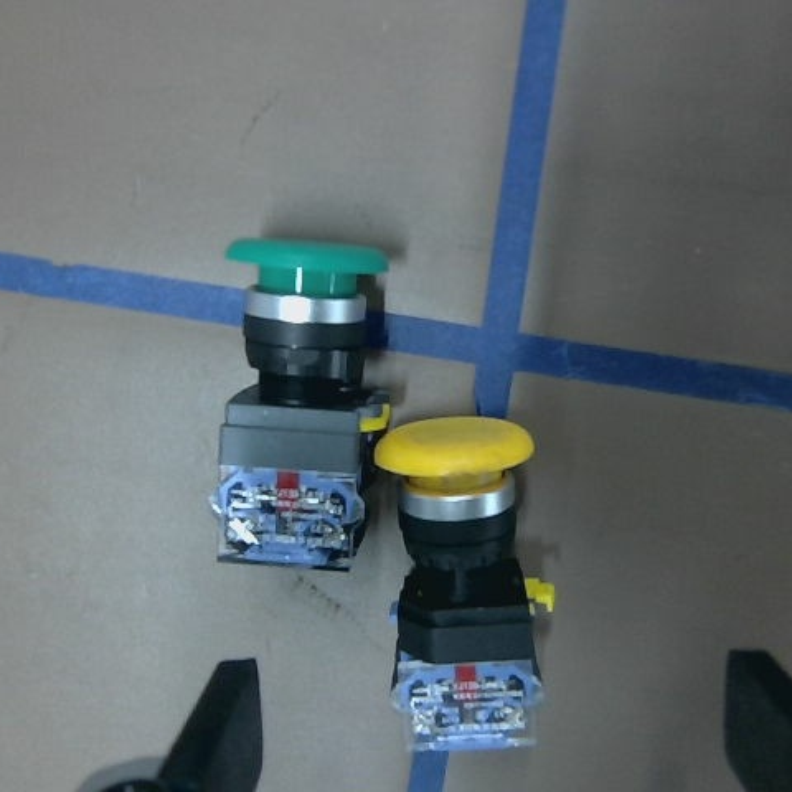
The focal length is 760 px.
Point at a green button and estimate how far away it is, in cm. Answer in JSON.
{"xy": [296, 268], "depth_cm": 17.0}
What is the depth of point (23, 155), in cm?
20.1
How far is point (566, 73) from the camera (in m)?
0.195
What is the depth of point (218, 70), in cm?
19.7
